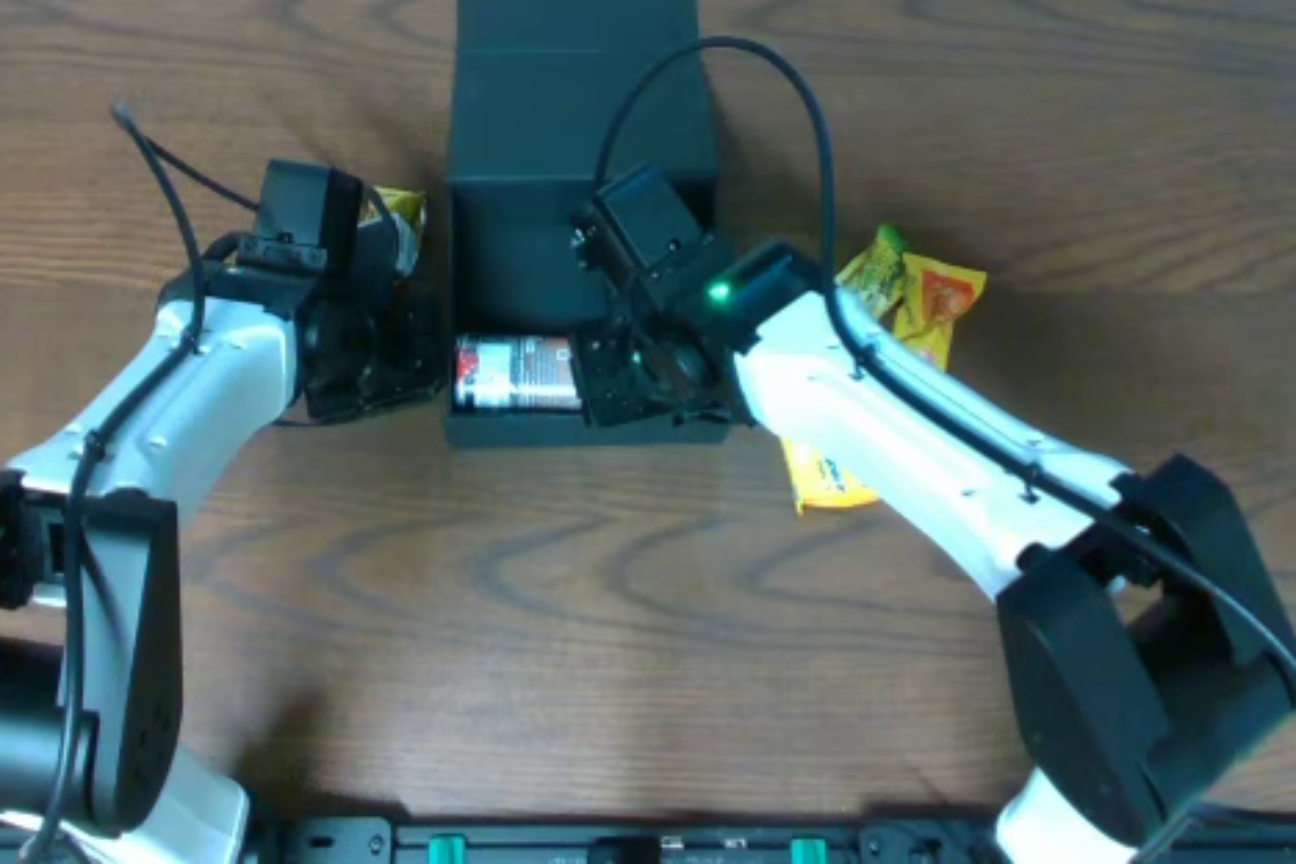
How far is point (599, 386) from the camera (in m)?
0.762
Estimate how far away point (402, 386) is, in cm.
80.6
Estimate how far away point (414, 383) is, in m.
0.803
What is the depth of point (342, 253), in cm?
73.6
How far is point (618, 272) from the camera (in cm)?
67.8
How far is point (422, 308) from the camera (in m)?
0.807
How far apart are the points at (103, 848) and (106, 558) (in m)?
0.185
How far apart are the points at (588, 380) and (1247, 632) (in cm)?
39.6
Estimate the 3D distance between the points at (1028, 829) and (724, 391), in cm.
27.2
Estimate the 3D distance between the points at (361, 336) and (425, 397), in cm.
7.9
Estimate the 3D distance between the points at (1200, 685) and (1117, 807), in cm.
5.4
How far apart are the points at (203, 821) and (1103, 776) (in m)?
0.428
